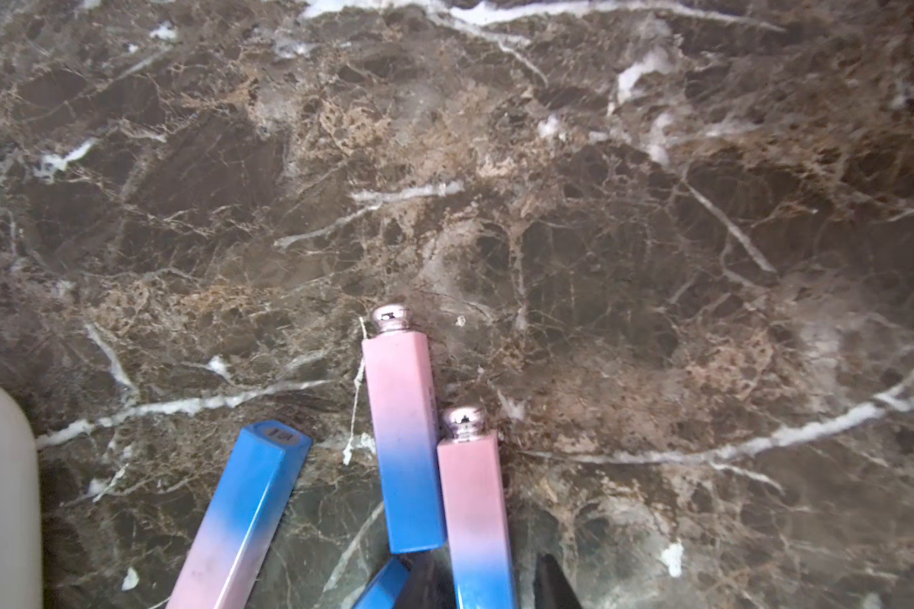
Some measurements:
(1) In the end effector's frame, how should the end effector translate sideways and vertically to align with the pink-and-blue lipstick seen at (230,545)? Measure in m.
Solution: 0.090m left, then 0.034m down
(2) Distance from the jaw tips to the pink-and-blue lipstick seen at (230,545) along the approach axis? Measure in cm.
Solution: 2.3cm
